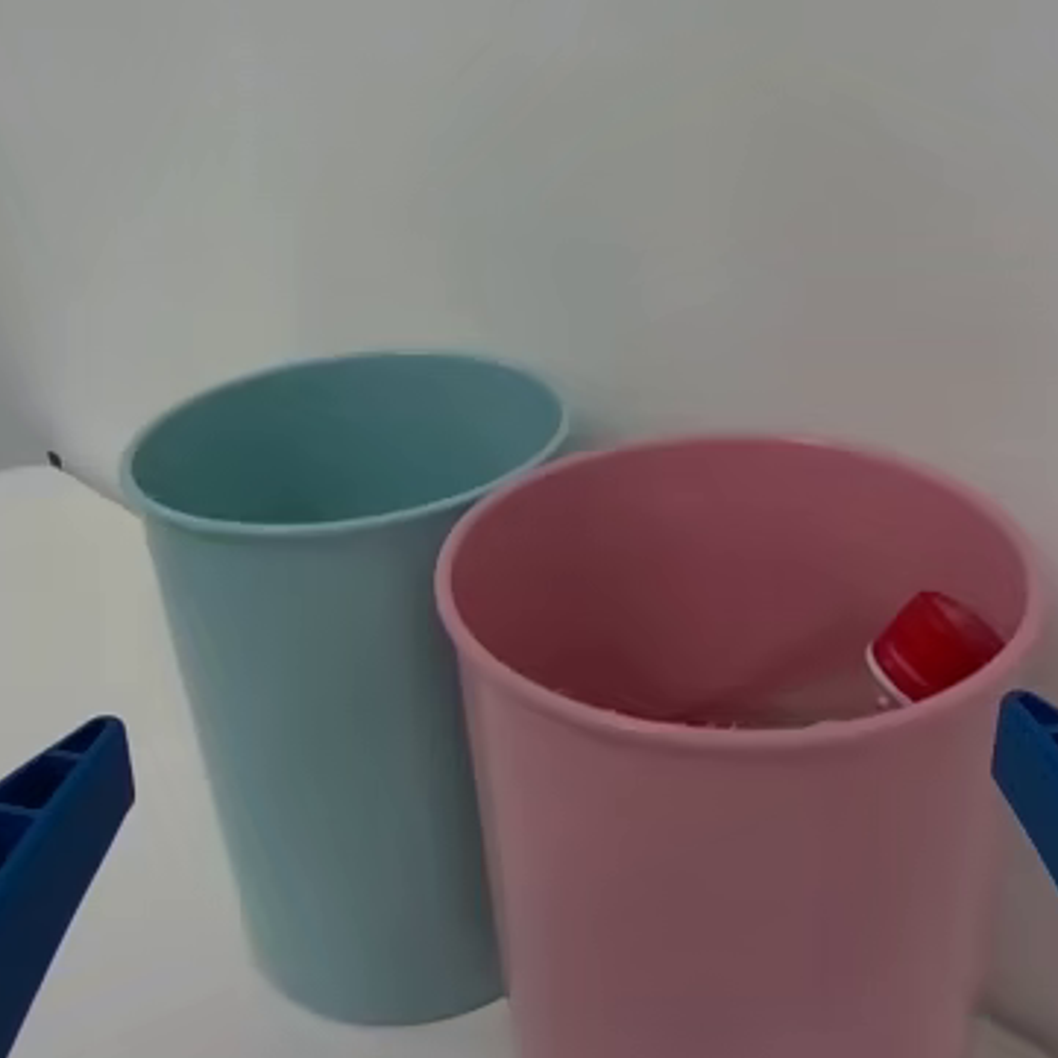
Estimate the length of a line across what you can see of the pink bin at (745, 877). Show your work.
True span ≈ 13.4 cm
Edges: (493, 885), (989, 885)
Span in pixels = 989 - 493 = 496 px
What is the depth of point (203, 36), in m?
0.602
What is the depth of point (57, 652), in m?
0.691
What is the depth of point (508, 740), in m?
0.287
